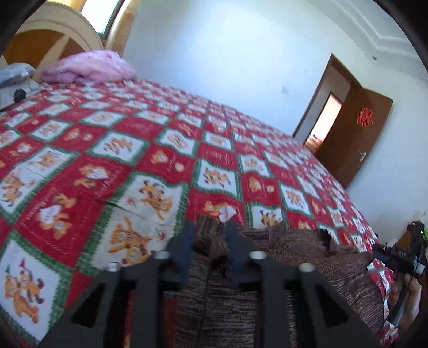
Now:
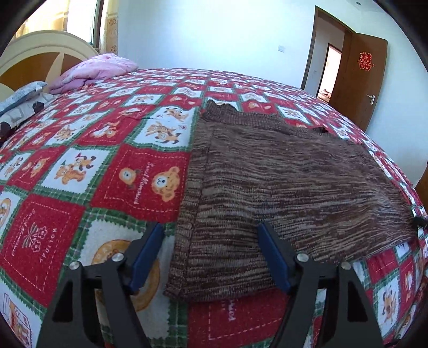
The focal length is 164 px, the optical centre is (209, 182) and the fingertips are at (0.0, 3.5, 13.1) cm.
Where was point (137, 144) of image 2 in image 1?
[96, 272]
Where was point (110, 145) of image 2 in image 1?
[59, 262]
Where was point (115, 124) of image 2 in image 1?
[69, 204]
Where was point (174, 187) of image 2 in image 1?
out of view
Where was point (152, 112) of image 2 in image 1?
[123, 185]
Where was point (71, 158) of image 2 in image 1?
[16, 265]
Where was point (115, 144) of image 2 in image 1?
[66, 263]
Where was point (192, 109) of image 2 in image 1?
[179, 186]
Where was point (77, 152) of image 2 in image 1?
[20, 253]
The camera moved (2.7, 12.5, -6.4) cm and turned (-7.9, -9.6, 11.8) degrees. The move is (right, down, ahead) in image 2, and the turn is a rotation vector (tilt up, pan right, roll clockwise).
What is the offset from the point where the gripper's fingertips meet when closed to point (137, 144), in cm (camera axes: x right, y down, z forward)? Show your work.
Same point in image 1: (96, 272)
Lens distortion: too large to triangulate
Estimated depth ≈ 18.4 cm
Right of the camera ≈ -8.8 cm
Down from the camera ≈ -4.7 cm
From the fingertips = (right, down, depth) − fingertips = (-8.8, -4.7, 18.4) − (0.0, 3.5, 13.1) = (-8.8, -8.2, 5.3) cm
Would the fingertips close on that exact spot? no
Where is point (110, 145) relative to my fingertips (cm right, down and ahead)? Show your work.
Same point in image 1: (59, 262)
Lens distortion: too large to triangulate
Estimated depth ≈ 17.4 cm
Right of the camera ≈ -12.3 cm
Down from the camera ≈ -4.6 cm
From the fingertips = (right, down, depth) − fingertips = (-12.3, -4.6, 17.4) − (0.0, 3.5, 13.1) = (-12.3, -8.1, 4.3) cm
Would the fingertips close on that exact spot? no
